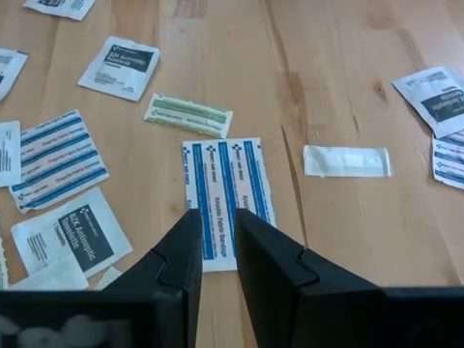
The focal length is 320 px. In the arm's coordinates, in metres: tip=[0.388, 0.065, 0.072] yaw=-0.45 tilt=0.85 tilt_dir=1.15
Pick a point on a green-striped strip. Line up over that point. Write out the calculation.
Green-striped strip: at (188, 114)
Where the gripper would land: (218, 270)
Error right in the picture ≈ -0.018 m
Error up in the picture ≈ 0.108 m
Picture right, in the arm's axes = (cos(yaw), sin(yaw)) = (cos(-0.45), sin(-0.45)) = (0.900, -0.435)
Picture up, in the arm's axes = (-sin(yaw), cos(yaw)) = (0.435, 0.900)
Move = error right × picture right + error up × picture up = -0.018 × (0.900, -0.435) + 0.108 × (0.435, 0.900) = (0.031, 0.105) m
Goal = tip + move = (0.388, 0.065) + (0.031, 0.105) = (0.419, 0.170) m
Length of the move = √(0.031² + 0.105²) = 0.109 m
Lined up already (within 0.02 m)? 0.109 ≥ 0.02, so no
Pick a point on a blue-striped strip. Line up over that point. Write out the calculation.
Blue-striped strip: at (219, 197)
Where the gripper would land: (218, 270)
Error right in the picture ≈ 0.002 m
Error up in the picture ≈ 0.044 m
Picture right, in the arm's axes = (cos(yaw), sin(yaw)) = (cos(-0.45), sin(-0.45)) = (0.900, -0.435)
Picture up, in the arm's axes = (-sin(yaw), cos(yaw)) = (0.435, 0.900)
Move = error right × picture right + error up × picture up = 0.002 × (0.900, -0.435) + 0.044 × (0.435, 0.900) = (0.021, 0.039) m
Goal = tip + move = (0.388, 0.065) + (0.021, 0.039) = (0.409, 0.104) m
Length of the move = √(0.021² + 0.039²) = 0.044 m
Lined up already (within 0.02 m)? 0.044 ≥ 0.02, so no
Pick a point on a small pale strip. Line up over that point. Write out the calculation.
Small pale strip: at (347, 160)
Where the gripper would land: (218, 270)
Error right in the picture ≈ 0.090 m
Error up in the picture ≈ 0.071 m
Picture right, in the arm's axes = (cos(yaw), sin(yaw)) = (cos(-0.45), sin(-0.45)) = (0.900, -0.435)
Picture up, in the arm's axes = (-sin(yaw), cos(yaw)) = (0.435, 0.900)
Move = error right × picture right + error up × picture up = 0.090 × (0.900, -0.435) + 0.071 × (0.435, 0.900) = (0.112, 0.025) m
Goal = tip + move = (0.388, 0.065) + (0.112, 0.025) = (0.500, 0.090) m
Length of the move = √(0.112² + 0.025²) = 0.115 m
Lined up already (within 0.02 m)? 0.115 ≥ 0.02, so no
